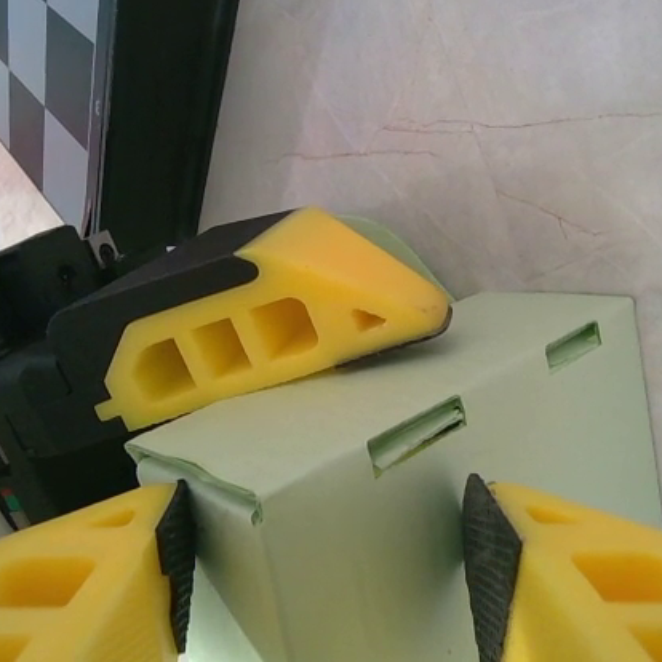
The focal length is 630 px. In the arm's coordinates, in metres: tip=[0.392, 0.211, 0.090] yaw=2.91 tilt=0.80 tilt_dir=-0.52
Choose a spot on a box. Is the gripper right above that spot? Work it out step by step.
Box: pixel (325, 478)
Going straight down, the gripper lands at: (333, 517)
Gap right in the picture ≈ 0.005 m
Gap up in the picture ≈ 0.013 m
Picture right, in the arm's axes = (cos(yaw), sin(yaw)) = (cos(2.91), sin(2.91)) = (-0.973, 0.230)
Picture up, in the arm's axes = (-sin(yaw), cos(yaw)) = (-0.230, -0.973)
Move = gap right * picture right + gap up * picture up = 0.005 * (-0.973, 0.230) + 0.013 * (-0.230, -0.973) = (-0.008, -0.011) m
New position = tip + move = (0.392, 0.211) + (-0.008, -0.011) = (0.384, 0.200) m
Distance to move = sqrt((-0.008)^2 + (-0.011)^2) = 0.014 m
Lined up (within 0.02 m)? 0.014 < 0.02, so yes
